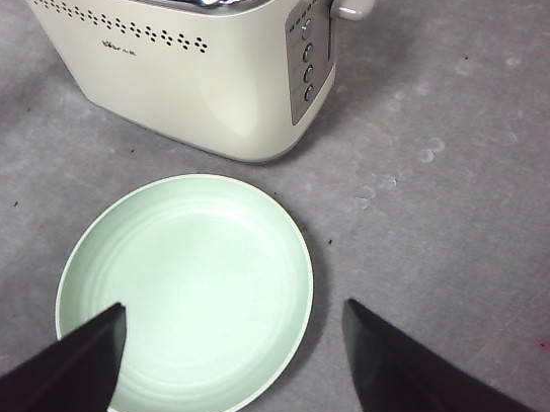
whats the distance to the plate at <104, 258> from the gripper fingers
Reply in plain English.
The straight-line distance between the gripper tips and the plate at <104, 258> is 28.0 centimeters.
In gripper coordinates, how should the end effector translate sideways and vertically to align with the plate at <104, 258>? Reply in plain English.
The alignment correction needed for the plate at <104, 258> in the end effector's frame is 10.8 centimeters to the left and 10.7 centimeters down.
